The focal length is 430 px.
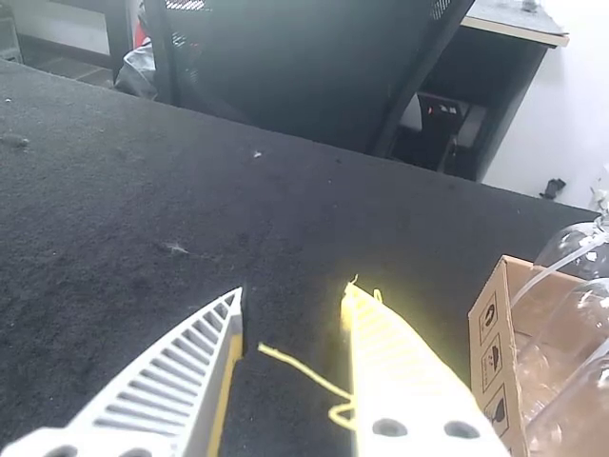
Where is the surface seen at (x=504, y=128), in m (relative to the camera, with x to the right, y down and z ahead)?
(0.719, -0.326, 1.486)

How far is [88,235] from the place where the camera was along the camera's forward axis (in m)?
0.30

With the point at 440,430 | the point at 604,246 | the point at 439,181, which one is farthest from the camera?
the point at 439,181

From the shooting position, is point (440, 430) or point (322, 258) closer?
point (440, 430)

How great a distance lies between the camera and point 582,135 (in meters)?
1.46

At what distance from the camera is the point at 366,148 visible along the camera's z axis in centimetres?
72.1

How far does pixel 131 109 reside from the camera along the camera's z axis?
18.00 inches

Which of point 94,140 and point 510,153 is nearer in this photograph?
point 94,140

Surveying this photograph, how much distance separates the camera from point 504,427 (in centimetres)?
18.3

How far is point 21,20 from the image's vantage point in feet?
6.59

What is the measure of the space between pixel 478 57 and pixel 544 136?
39.7 centimetres

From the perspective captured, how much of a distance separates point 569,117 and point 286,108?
1.21m

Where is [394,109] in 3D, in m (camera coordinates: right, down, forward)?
(0.155, -0.176, 0.669)

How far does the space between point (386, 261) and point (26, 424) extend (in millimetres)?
236

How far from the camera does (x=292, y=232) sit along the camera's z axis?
33.2 cm

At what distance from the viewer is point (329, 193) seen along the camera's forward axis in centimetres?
38.3

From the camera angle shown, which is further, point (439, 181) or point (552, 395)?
point (439, 181)

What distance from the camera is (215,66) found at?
0.69 m

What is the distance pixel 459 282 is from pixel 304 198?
0.458 ft

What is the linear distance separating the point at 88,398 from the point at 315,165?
0.28 meters

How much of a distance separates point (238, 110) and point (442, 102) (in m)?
0.93

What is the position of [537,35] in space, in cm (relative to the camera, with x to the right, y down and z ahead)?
(70.3, -54.3, 125.6)

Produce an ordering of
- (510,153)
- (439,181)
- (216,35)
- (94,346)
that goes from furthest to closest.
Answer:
(510,153) > (216,35) > (439,181) > (94,346)
